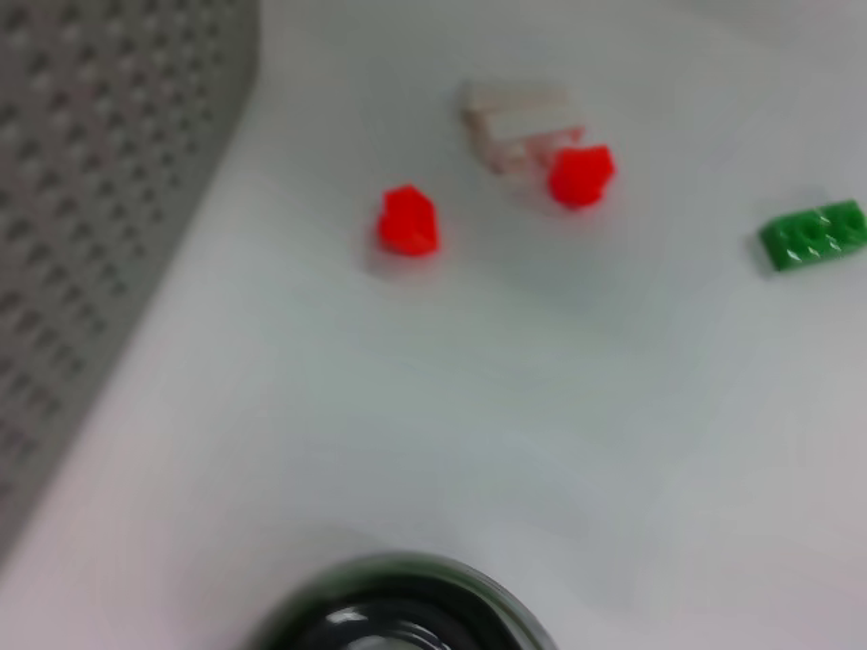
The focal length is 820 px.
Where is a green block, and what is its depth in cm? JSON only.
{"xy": [822, 233], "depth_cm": 26.0}
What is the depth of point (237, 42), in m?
0.210
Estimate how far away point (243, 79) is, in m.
0.226
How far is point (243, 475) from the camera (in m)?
0.219
